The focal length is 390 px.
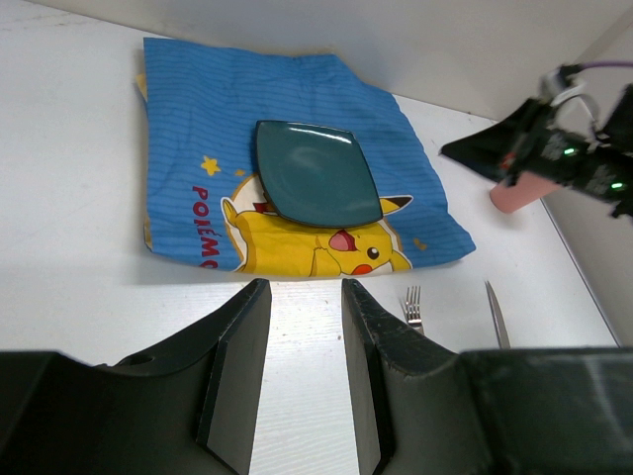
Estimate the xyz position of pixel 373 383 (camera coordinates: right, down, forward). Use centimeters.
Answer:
(1.0, 2.5, 7.0)

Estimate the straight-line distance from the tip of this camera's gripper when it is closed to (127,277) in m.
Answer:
0.313

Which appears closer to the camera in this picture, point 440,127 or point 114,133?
point 114,133

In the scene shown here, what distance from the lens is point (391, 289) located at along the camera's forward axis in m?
0.534

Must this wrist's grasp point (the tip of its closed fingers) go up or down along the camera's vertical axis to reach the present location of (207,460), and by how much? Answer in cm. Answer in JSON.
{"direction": "down", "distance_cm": 2.6}

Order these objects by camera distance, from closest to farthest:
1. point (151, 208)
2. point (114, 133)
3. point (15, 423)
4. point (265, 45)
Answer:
point (15, 423) → point (151, 208) → point (114, 133) → point (265, 45)

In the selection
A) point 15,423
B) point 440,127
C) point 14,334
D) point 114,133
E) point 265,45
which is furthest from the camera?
point 440,127

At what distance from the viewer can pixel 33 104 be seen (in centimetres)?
44.4

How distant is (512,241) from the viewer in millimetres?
714

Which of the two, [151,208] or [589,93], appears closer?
[151,208]

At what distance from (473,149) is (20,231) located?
1.664ft

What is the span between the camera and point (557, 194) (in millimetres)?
859

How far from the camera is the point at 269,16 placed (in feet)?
1.968

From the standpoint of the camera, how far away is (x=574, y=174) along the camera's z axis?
0.435 metres

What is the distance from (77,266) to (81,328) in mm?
63

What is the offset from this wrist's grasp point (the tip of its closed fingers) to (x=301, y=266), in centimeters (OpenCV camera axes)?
(-1.6, 1.2, 32.4)

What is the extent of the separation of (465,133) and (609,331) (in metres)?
0.475

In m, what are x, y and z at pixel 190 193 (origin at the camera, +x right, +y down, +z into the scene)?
(-0.152, -0.059, 0.455)

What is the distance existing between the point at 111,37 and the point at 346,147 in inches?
14.68

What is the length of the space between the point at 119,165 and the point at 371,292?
0.350 m

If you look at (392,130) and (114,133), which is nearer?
(114,133)

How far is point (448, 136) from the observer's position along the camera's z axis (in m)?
0.799

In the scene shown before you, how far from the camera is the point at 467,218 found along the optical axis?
68.7cm

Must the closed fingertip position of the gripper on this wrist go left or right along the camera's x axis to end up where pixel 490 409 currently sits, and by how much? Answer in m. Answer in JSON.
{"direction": "right", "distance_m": 0.020}

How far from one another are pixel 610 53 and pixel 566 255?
0.418 meters

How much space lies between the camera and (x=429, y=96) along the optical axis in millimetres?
814

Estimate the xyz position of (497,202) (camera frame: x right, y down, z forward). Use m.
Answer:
(0.342, -0.079, 0.742)
